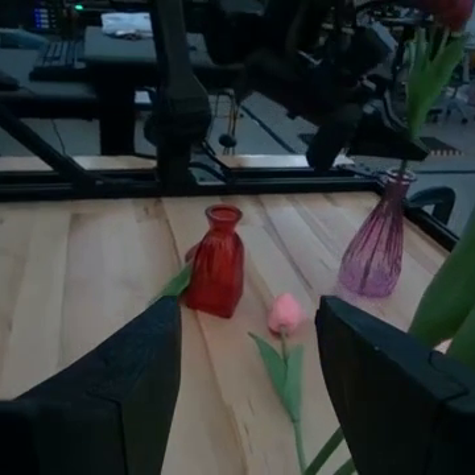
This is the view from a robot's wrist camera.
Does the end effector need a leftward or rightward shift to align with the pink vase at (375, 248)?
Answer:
right
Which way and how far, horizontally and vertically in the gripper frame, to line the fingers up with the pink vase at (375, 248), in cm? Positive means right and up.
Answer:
(17.4, -12.5)
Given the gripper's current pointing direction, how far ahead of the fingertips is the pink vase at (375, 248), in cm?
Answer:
35.8
